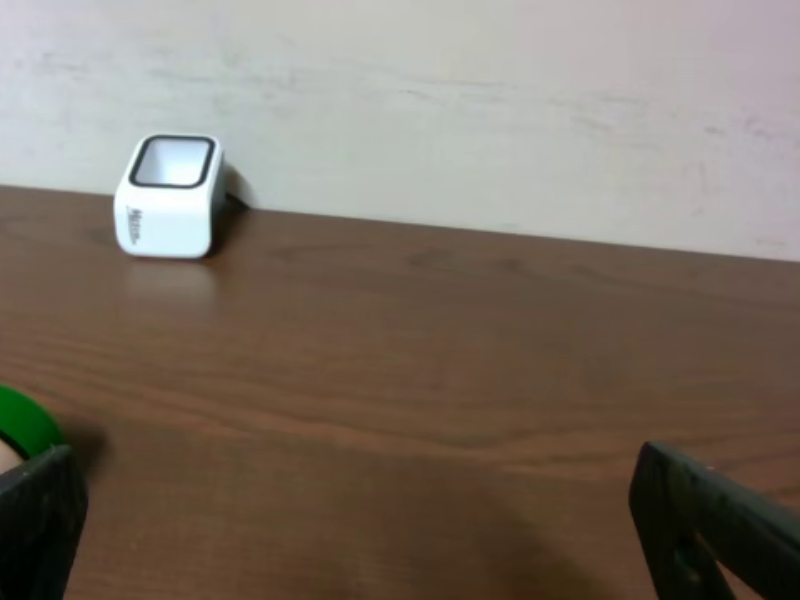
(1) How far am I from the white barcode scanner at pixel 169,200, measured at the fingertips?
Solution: Approx. 17.2 inches
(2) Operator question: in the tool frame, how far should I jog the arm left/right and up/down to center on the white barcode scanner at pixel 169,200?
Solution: 6.5 inches left / 2.0 inches down
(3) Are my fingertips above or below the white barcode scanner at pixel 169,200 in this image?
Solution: Below
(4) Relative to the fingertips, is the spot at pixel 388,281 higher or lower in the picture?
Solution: Higher
